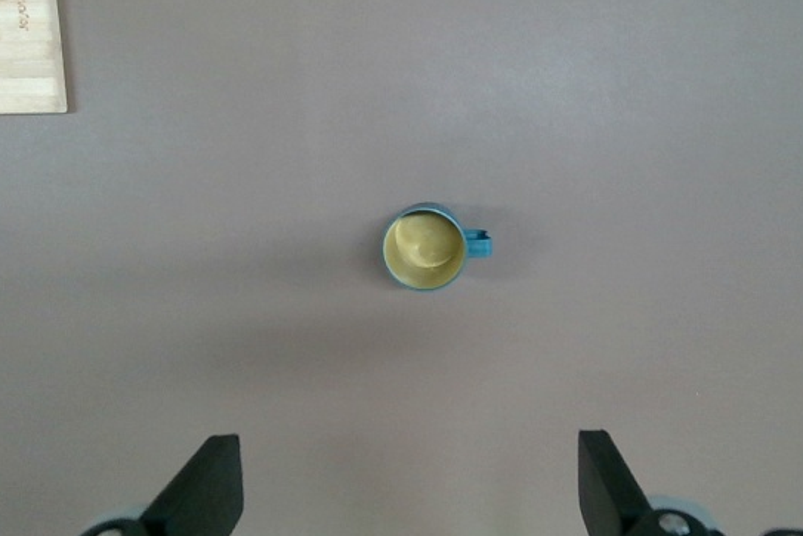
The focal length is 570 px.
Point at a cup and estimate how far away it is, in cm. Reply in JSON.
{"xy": [426, 246], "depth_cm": 63.6}
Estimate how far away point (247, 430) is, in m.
0.671
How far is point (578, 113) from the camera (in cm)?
61.6
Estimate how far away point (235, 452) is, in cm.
15.0
